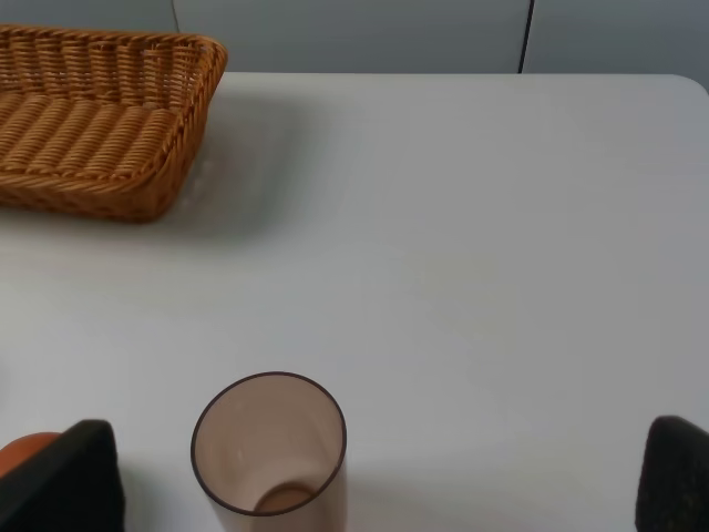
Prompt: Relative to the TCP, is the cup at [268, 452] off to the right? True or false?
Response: False

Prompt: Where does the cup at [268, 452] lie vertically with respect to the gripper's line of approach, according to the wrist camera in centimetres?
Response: Down: 15.0 cm

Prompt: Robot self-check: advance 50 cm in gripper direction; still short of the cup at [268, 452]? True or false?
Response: False

